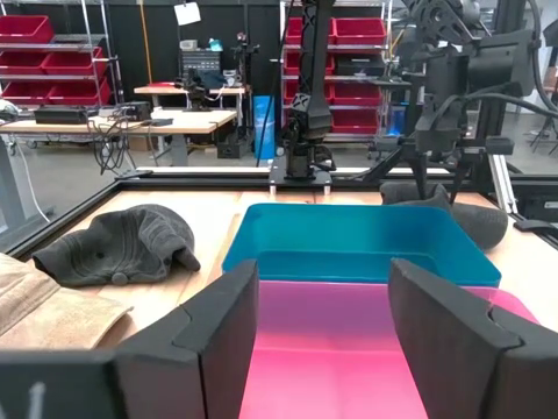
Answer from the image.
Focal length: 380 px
Taking depth into account, the spot at pixel (x=33, y=374) and the spot at pixel (x=212, y=310) are 3.9 cm apart.
For the spot at pixel (x=124, y=177) versus the spot at pixel (x=33, y=374), the deeper object is the spot at pixel (x=124, y=177).
Of the spot at pixel (x=489, y=45) and the spot at pixel (x=376, y=107), the one sitting further away is the spot at pixel (x=376, y=107).
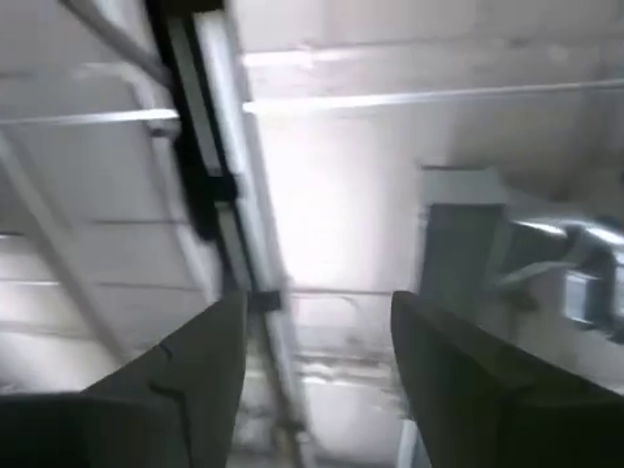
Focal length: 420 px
Taking depth into account, the spot at pixel (x=492, y=443) and the spot at pixel (x=397, y=337) are 3.7 cm apart.
For the spot at pixel (x=173, y=428) versus the spot at pixel (x=397, y=337), the deeper object is the spot at pixel (x=397, y=337).
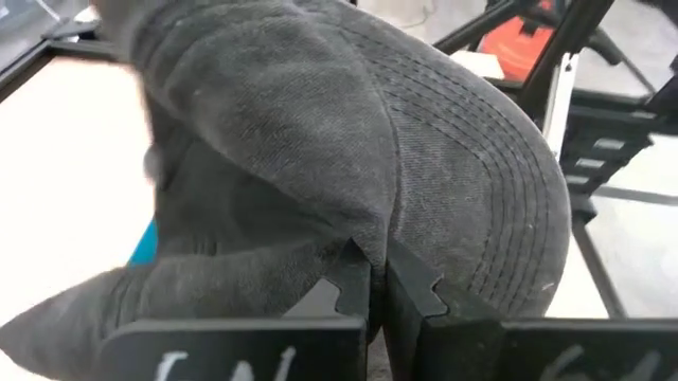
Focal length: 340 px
Taking depth into account, the spot at pixel (x=307, y=306) and the spot at pixel (x=227, y=87) are 7.0 cm apart.
For the spot at pixel (x=54, y=205) versus the spot at pixel (x=307, y=306), the deeper object is the spot at pixel (x=54, y=205).
